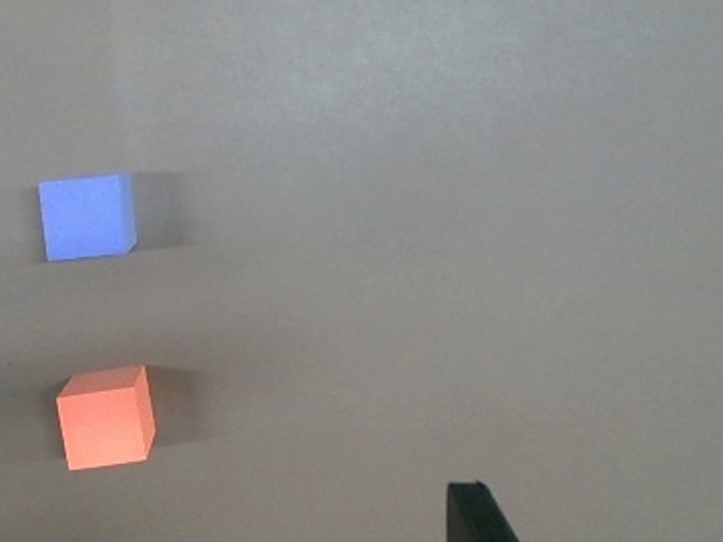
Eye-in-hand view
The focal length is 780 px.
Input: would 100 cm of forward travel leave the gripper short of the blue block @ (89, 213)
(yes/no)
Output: no
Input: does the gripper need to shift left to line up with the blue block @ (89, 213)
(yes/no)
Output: yes
